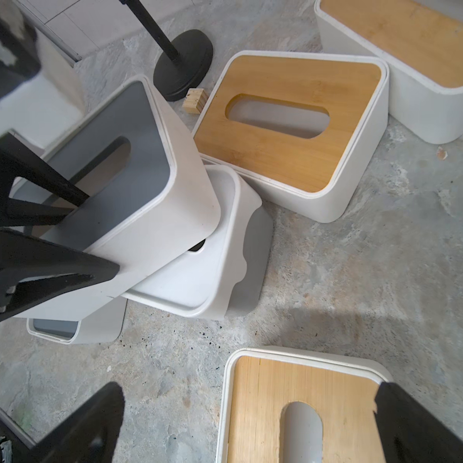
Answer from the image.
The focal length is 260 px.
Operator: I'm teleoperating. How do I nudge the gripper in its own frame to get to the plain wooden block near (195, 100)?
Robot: You'd move 8.4 cm to the left, 9.6 cm up and 37.1 cm forward.
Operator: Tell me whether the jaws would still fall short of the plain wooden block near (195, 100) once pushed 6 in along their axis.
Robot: yes
